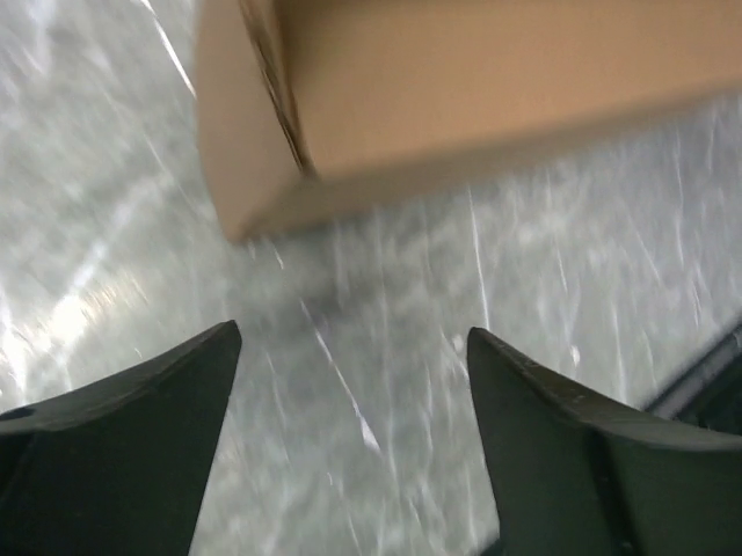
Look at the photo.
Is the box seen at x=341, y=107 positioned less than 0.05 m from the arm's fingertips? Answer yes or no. no
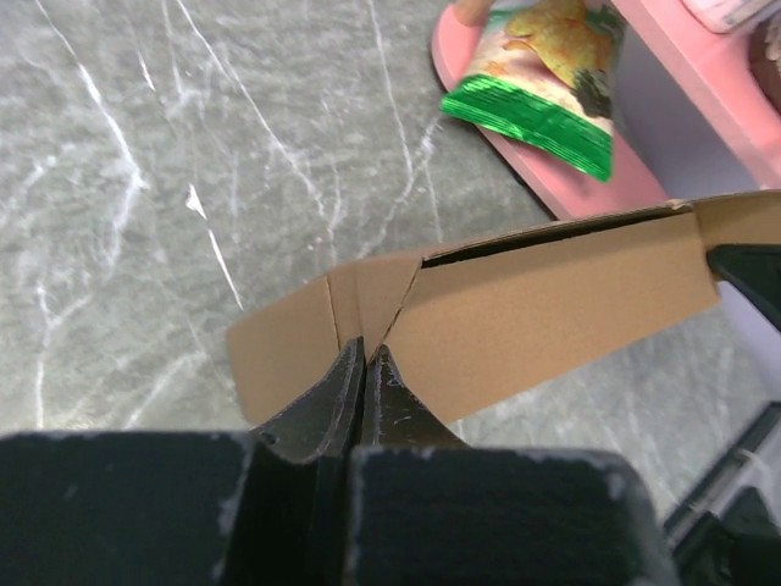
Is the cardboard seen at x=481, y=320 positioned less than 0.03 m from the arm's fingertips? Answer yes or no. no
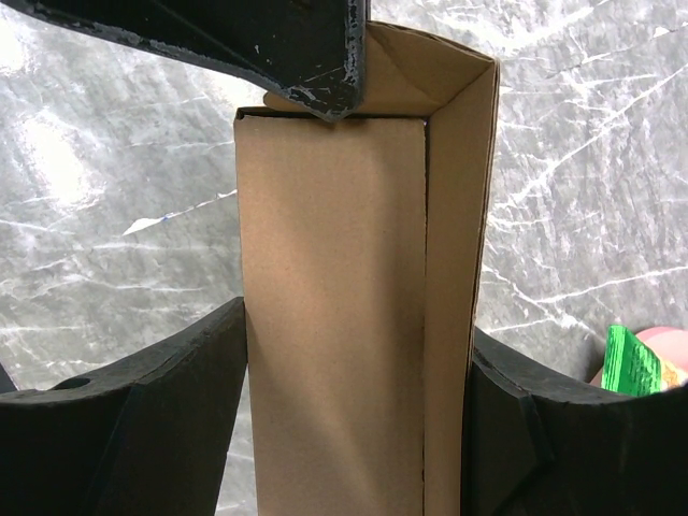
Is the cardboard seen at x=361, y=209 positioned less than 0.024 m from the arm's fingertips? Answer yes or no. no
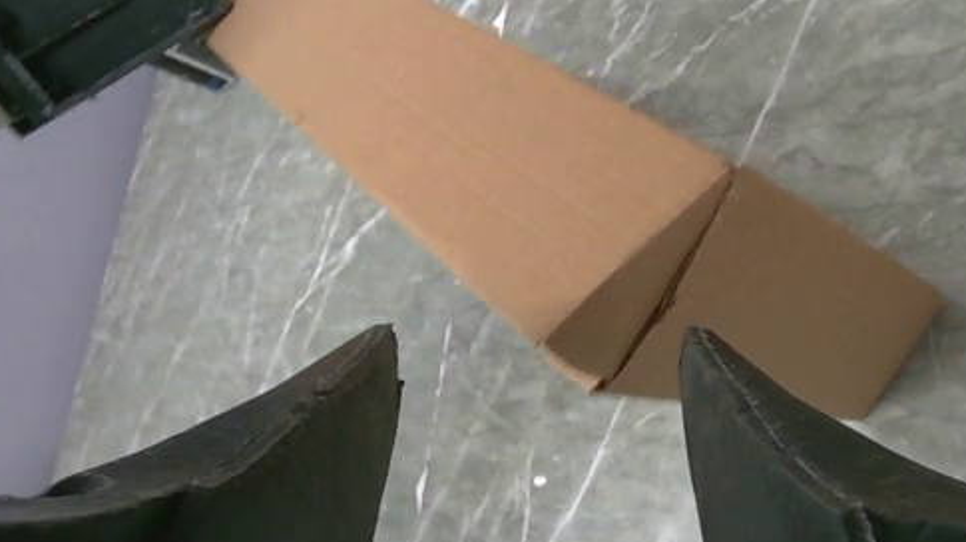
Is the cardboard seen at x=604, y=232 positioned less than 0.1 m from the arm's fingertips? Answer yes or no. yes
